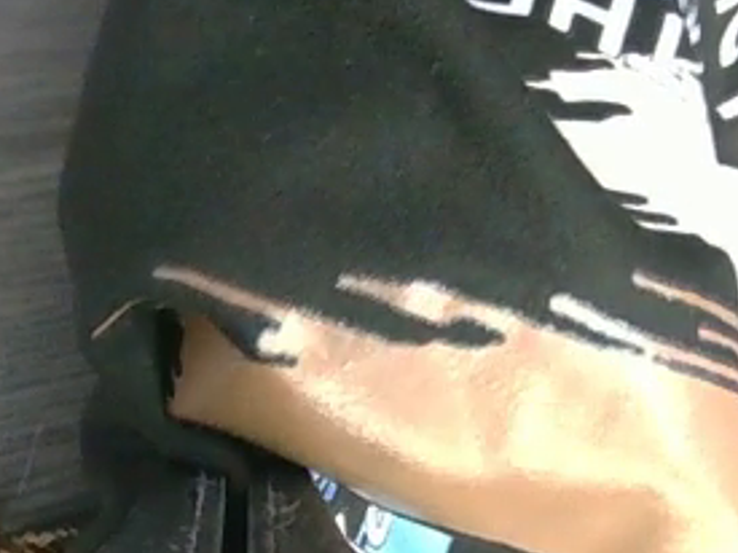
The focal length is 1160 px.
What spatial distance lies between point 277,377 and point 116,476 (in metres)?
0.035

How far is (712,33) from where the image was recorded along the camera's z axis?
0.183 metres

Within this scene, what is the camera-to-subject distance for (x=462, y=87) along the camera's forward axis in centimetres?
12.8

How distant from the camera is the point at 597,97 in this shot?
16.7 centimetres

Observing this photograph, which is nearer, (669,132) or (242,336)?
(242,336)

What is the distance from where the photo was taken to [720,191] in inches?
7.46

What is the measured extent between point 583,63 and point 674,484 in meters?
0.064

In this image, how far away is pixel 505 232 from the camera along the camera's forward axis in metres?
0.123

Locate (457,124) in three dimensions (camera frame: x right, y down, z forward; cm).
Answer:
(0.9, -1.6, 12.7)

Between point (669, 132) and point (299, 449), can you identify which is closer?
point (299, 449)

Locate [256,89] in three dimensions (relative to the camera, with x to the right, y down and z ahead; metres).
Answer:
(-0.012, -0.020, 0.125)

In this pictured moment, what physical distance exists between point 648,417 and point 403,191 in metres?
0.035

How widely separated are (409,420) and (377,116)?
3.2 cm

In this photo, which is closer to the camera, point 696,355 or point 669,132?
point 696,355

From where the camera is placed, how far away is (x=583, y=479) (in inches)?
4.94

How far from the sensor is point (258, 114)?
0.123m

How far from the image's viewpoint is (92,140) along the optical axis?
12.5 cm

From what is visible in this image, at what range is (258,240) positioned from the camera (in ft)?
0.387

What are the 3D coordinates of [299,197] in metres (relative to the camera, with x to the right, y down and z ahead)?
(-0.007, -0.008, 0.120)

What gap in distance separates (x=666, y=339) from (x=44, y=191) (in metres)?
0.084

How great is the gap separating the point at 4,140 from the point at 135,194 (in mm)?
39
